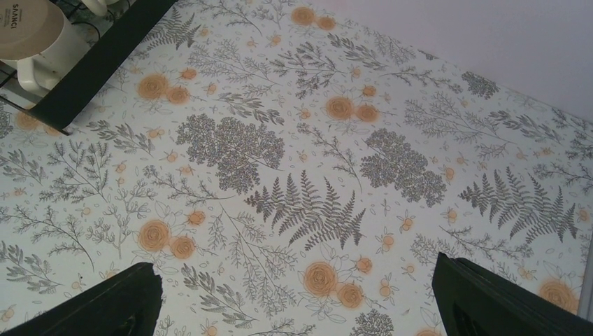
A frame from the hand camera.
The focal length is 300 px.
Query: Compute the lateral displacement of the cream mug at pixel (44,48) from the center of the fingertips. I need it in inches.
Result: 12.3 inches to the left
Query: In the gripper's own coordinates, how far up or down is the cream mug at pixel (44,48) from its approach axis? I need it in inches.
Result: 2.0 inches up
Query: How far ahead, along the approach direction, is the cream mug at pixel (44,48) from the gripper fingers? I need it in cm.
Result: roughly 30.3 centimetres
